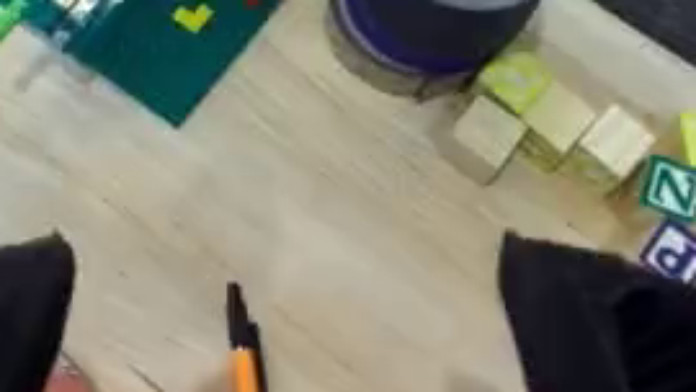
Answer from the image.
Operator: From the camera, how far is the spot at (186, 215)? Tell me briefly.
Robot: Roughly 47.6 centimetres.
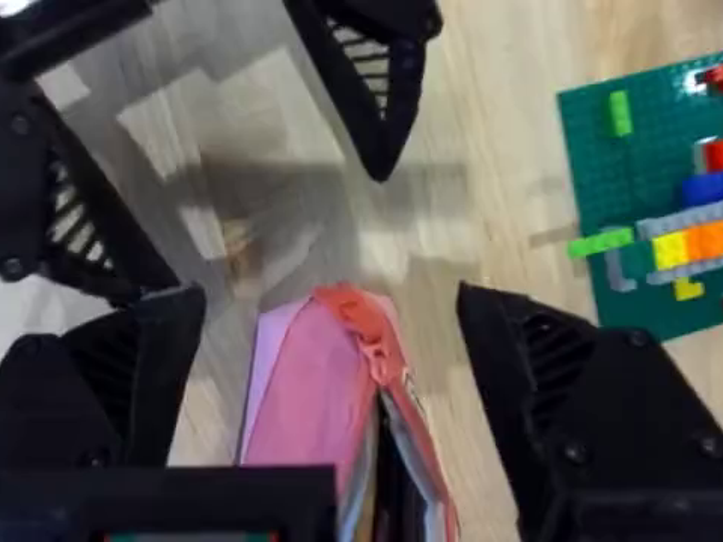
Operator: From the camera, how far is the spot at (270, 179)? Tell me briefly.
Robot: Roughly 29.2 centimetres.
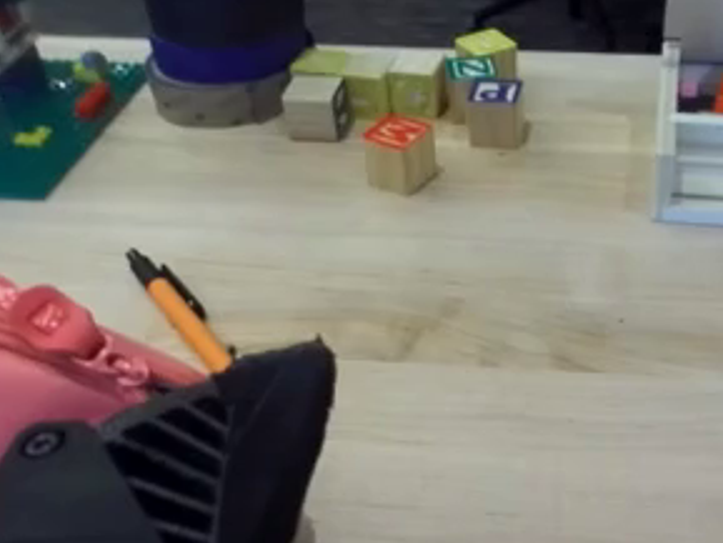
Operator: From the camera, how far is the spot at (589, 66)? Tell me briefly.
Robot: Roughly 60.5 centimetres.
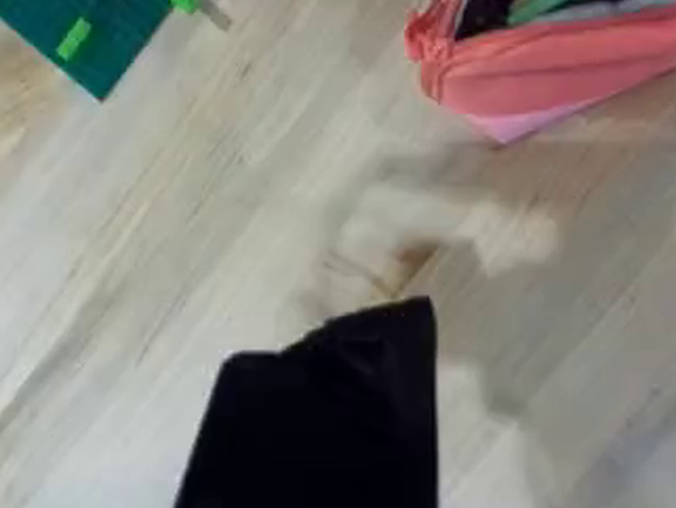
Operator: From the camera, how far is the spot at (148, 382)? Tell me briefly.
Robot: Roughly 45.4 centimetres.
